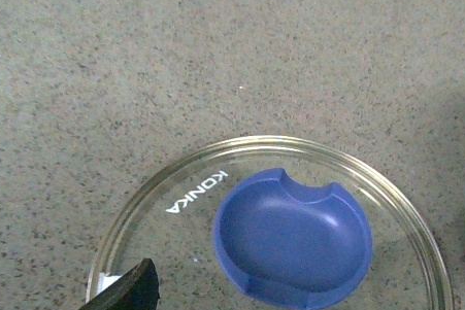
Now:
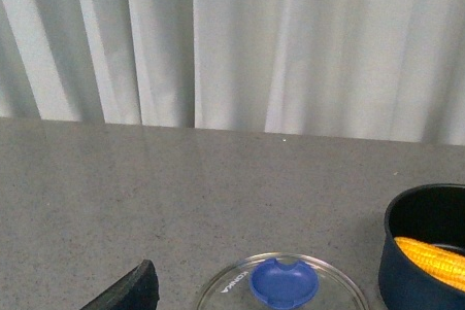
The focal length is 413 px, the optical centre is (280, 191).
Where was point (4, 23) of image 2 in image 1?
out of view
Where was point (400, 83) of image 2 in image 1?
out of view
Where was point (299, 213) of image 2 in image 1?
[343, 62]
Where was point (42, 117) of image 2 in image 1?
out of view
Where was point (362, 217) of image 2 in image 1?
[452, 89]
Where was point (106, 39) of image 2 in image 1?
out of view
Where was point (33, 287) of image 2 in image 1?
out of view
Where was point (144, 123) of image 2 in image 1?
out of view
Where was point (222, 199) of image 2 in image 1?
[212, 13]
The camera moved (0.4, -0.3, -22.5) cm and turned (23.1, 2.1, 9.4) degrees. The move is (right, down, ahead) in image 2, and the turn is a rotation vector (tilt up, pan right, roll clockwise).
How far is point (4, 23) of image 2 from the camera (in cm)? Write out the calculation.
In image 1: out of view, so can't triangulate
Depth by eye ≈ 71.1 cm
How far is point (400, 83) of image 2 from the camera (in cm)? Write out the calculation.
In image 1: out of view, so can't triangulate
Depth by eye ≈ 68.6 cm
